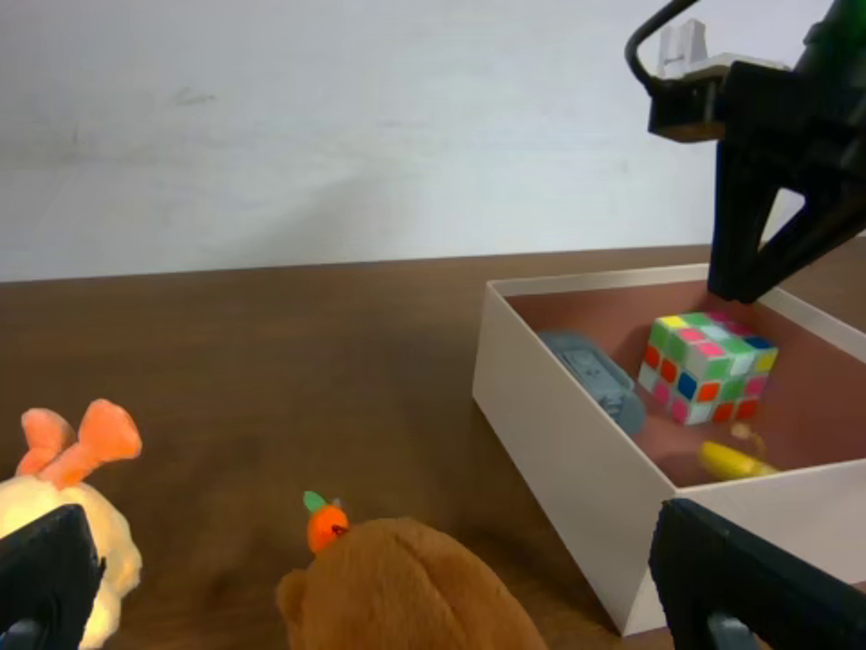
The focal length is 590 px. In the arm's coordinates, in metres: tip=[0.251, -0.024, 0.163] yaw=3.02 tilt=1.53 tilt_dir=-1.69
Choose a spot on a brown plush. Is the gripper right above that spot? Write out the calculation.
Brown plush: pixel (397, 589)
Going straight down, the gripper lands: below the picture
Gap right in the picture ~ 0.008 m
Gap up in the picture ~ 0.056 m
Picture right, in the arm's axes = (cos(yaw), sin(yaw)) = (cos(3.02), sin(3.02)) = (-0.993, 0.121)
Picture up, in the arm's axes = (-sin(yaw), cos(yaw)) = (-0.121, -0.993)
Move = gap right * picture right + gap up * picture up = 0.008 * (-0.993, 0.121) + 0.056 * (-0.121, -0.993) = (-0.015, -0.055) m
New position = tip + move = (0.251, -0.024) + (-0.015, -0.055) = (0.236, -0.079) m
Distance to move = sqrt((-0.015)**2 + (-0.055)**2) = 0.057 m
Lined up (within 0.02 m)? 0.057 >= 0.02, so no
